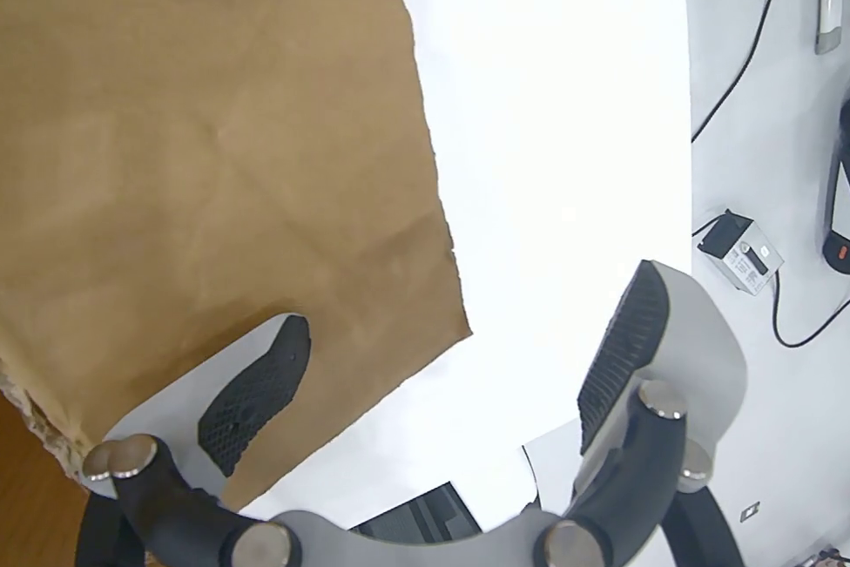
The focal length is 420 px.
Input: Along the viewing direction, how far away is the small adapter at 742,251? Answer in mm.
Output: That's 1025 mm.
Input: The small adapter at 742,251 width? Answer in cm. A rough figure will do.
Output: 15 cm
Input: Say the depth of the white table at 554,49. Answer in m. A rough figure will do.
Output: 0.24 m or so.
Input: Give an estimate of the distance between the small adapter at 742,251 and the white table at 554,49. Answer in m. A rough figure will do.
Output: 1.05 m
